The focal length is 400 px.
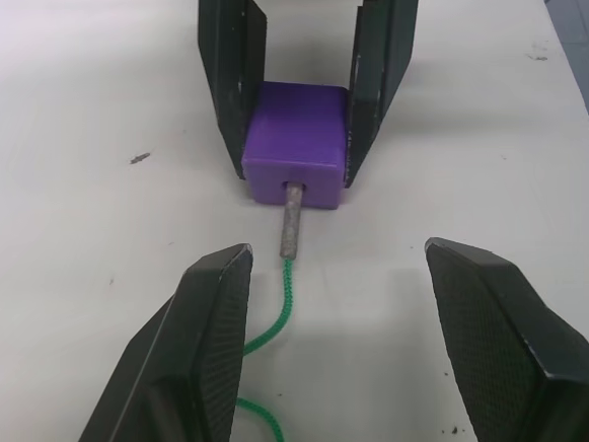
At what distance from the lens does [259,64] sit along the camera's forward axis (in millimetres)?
124

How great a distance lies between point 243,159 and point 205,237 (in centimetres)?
3.2

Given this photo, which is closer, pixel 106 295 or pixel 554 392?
pixel 554 392

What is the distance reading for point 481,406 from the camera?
7.1 centimetres

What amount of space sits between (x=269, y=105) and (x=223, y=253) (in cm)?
5.5

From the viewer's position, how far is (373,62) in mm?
103

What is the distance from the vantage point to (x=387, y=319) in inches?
4.59

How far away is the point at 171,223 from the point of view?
0.135m

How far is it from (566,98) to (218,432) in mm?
164

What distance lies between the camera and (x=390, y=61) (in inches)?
4.04

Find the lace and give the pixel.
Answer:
[283,318]

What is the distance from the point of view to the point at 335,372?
11.2 cm

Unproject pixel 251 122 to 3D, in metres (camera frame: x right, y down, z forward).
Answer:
(-0.013, -0.030, 0.119)

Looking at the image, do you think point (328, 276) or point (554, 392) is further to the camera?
point (328, 276)

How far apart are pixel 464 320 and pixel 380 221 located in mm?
56

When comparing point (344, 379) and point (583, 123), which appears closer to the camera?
point (344, 379)

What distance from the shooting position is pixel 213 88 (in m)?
0.113

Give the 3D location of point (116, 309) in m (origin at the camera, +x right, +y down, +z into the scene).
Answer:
(-0.055, 0.028, 0.125)
